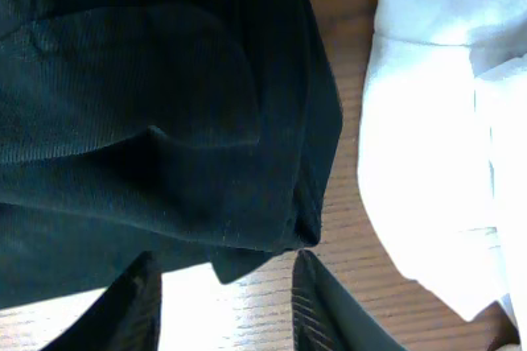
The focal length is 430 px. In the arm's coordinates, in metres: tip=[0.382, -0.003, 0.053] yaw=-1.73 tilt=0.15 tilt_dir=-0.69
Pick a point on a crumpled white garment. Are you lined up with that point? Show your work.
Crumpled white garment: at (443, 131)
Spot straight below the gripper: (219, 218)
Offset right in the picture ≈ 0.075 m
Offset up in the picture ≈ 0.019 m
Picture right, in the arm's axes = (cos(yaw), sin(yaw)) = (cos(-1.73), sin(-1.73)) = (-0.159, -0.987)
Picture up, in the arm's axes = (-sin(yaw), cos(yaw)) = (0.987, -0.159)
Move = offset right × picture right + offset up × picture up = 0.075 × (-0.159, -0.987) + 0.019 × (0.987, -0.159) = (0.007, -0.077) m
Goal = tip + move = (0.382, -0.003) + (0.007, -0.077) = (0.389, -0.080) m
Length of the move = √(0.007² + (-0.077)²) = 0.077 m
Lined up (within 0.02 m)? 0.077 ≥ 0.02, so no
